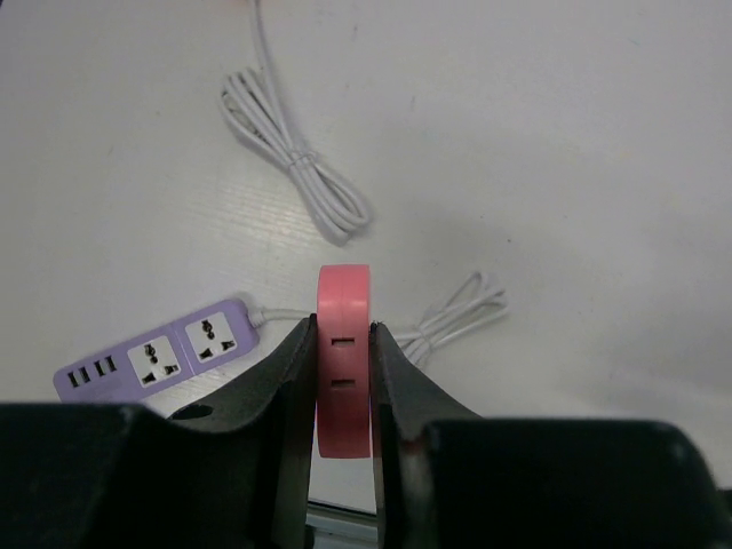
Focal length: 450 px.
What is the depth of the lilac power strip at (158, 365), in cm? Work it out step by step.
Physical span ~ 4.7 cm
Edges: (145, 334), (167, 386)
Apparent span = sqrt((167 - 145)**2 + (386 - 334)**2) = 56 px
Distance = focal length * physical span / apparent span = 450 * 4.7 / 56 = 37.8 cm
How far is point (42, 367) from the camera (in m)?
0.383
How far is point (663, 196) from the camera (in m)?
0.457
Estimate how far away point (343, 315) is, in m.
0.135
